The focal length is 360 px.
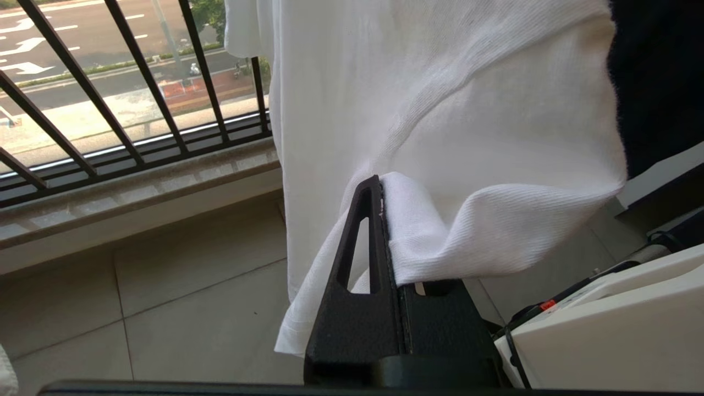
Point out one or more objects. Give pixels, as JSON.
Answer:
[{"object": "garment", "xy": [439, 110]}]

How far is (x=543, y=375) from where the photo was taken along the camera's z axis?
356 mm
